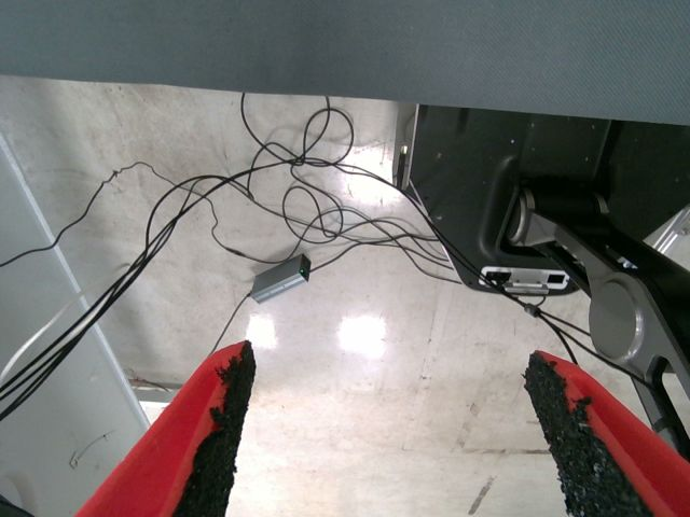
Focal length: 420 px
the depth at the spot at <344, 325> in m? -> ~1.63 meters
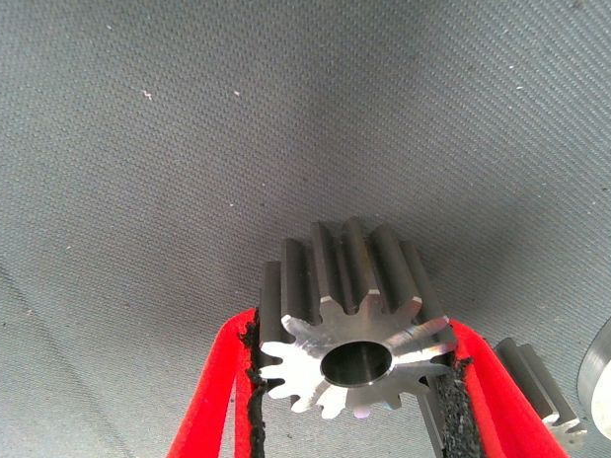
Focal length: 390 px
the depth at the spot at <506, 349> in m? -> ~0.12 meters
